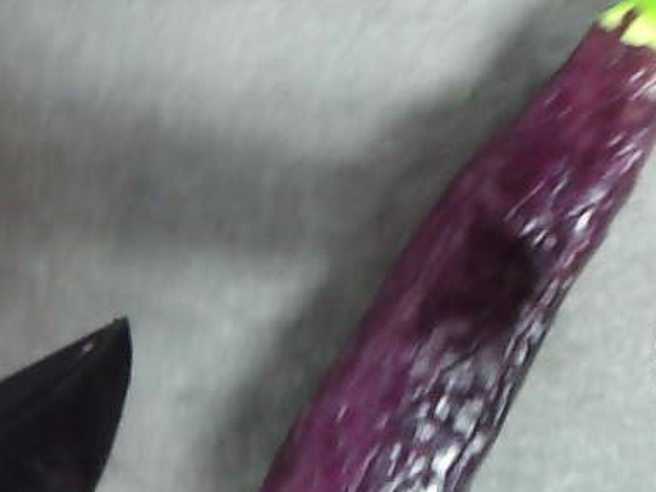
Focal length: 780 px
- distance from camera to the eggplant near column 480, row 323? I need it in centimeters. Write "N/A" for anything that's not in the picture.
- 16.0 cm.
